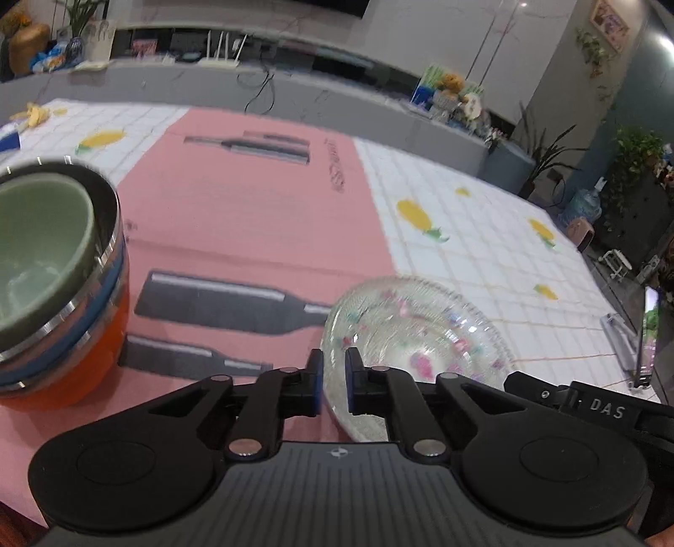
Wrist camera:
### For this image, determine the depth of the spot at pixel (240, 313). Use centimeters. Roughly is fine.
Roughly 21 centimetres.

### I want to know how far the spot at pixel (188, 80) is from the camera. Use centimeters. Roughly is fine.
Roughly 111 centimetres.

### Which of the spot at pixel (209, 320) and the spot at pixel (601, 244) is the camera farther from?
The spot at pixel (601, 244).

